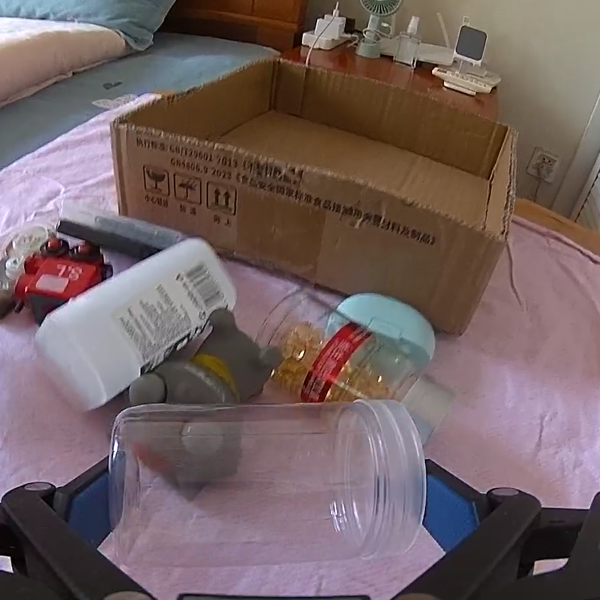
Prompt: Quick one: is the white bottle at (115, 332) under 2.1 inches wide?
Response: yes

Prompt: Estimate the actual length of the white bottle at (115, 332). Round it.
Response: approx. 4 inches

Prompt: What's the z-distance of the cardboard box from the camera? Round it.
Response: approx. 10 inches

